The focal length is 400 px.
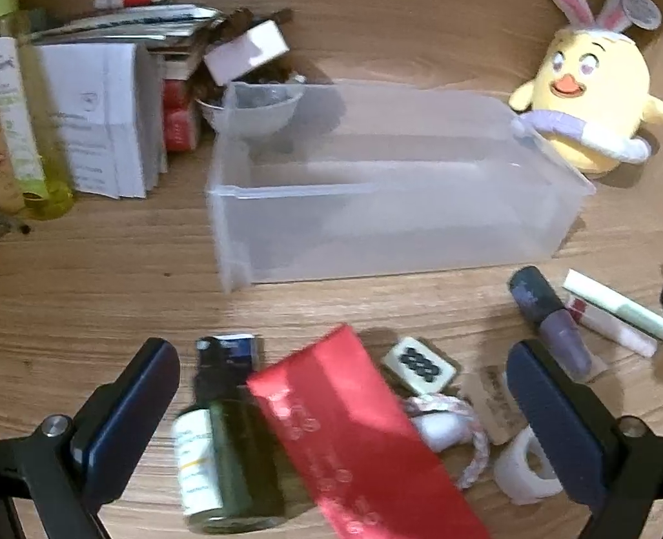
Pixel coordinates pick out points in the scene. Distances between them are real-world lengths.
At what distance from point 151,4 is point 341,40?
20.2 centimetres

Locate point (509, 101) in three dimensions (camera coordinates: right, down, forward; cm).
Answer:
(21.3, -19.7, 40.6)

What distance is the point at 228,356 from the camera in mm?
196

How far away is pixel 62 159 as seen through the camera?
0.844 feet

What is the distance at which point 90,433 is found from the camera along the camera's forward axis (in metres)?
0.07

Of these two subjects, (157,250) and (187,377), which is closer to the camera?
(187,377)

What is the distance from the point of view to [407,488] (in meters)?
0.14

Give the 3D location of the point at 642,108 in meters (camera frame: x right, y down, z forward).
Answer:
(0.308, -0.149, 0.275)

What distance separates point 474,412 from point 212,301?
157 millimetres

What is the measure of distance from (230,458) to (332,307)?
0.12 metres

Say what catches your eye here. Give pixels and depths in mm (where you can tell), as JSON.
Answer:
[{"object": "green bottle", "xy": [230, 451], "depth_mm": 130}, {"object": "tile", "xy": [419, 362], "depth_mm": 192}, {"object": "white ring", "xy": [527, 464]}, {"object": "red packet", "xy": [368, 464], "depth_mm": 142}]

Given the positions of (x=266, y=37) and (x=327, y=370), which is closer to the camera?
(x=327, y=370)

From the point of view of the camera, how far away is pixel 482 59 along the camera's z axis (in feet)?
1.23

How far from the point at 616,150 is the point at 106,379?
43.6 cm

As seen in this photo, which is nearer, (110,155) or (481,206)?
(481,206)

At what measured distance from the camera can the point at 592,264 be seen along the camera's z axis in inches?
10.91

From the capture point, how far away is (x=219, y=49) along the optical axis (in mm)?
284

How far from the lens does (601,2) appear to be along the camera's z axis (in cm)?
29.9
